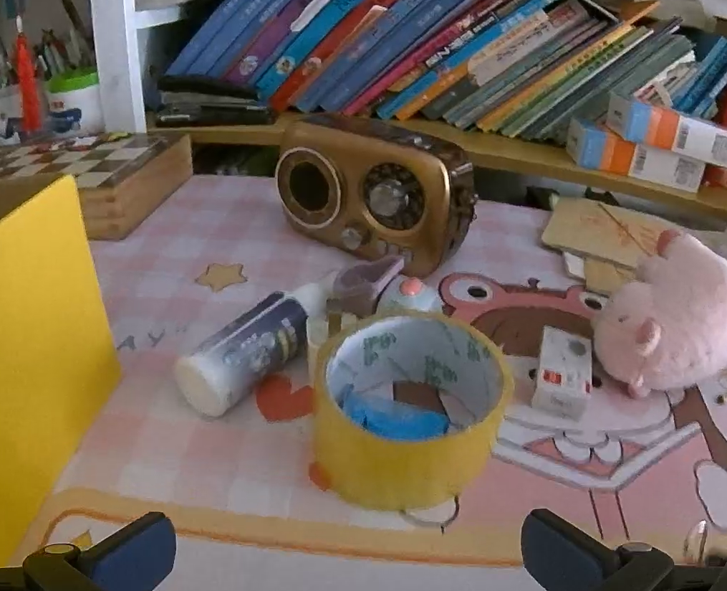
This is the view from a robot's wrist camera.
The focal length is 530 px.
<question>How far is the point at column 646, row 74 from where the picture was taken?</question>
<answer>about 47.2 centimeters</answer>
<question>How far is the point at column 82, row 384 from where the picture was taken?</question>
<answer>about 22.3 centimeters</answer>
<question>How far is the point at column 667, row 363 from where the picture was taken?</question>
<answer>about 24.9 centimeters</answer>
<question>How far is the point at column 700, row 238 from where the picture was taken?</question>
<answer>about 44.4 centimeters</answer>
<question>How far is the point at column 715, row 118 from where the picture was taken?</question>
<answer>about 48.3 centimeters</answer>
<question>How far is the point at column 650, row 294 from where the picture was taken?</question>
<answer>about 26.4 centimeters</answer>
